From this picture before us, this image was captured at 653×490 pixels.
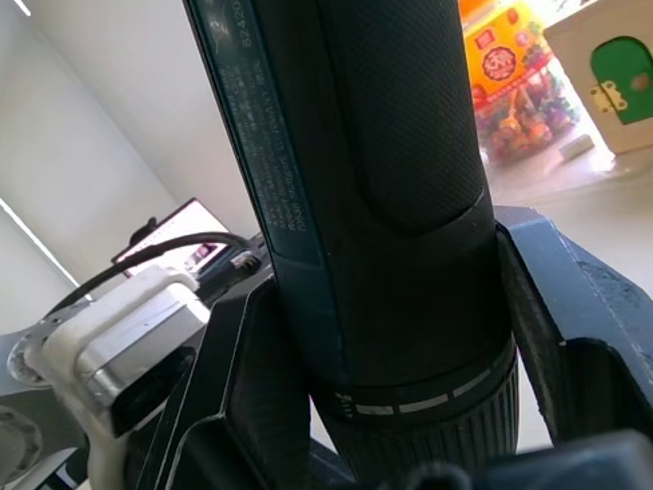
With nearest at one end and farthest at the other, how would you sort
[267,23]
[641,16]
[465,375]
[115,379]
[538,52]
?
[267,23] → [465,375] → [115,379] → [641,16] → [538,52]

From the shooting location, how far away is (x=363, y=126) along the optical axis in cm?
6.2

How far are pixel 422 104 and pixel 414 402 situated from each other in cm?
4.4

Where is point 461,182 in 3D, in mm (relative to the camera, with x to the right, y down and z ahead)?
(18, -8, 69)

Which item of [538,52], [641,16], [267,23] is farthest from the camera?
[538,52]

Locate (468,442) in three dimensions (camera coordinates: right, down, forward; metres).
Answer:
(0.023, 0.032, 0.084)

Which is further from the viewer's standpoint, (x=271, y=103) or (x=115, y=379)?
(x=115, y=379)

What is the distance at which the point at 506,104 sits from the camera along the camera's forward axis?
23.48 inches

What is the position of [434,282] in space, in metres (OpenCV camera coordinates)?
(0.015, 0.005, 0.072)

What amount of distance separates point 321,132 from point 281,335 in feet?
0.113

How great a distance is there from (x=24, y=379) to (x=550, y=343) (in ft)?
0.632

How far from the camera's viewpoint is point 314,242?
69 mm

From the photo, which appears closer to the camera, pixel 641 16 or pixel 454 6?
pixel 454 6

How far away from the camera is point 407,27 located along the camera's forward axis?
0.060 m

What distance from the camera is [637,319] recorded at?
5.8cm

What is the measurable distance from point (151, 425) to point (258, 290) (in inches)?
4.47

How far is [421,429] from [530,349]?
2.4 centimetres

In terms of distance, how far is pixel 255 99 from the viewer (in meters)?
0.063

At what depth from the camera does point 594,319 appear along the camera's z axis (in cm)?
5.8

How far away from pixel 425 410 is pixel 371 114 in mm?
46

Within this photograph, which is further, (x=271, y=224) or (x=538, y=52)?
(x=538, y=52)

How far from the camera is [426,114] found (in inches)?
2.52

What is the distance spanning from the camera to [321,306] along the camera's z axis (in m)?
0.075
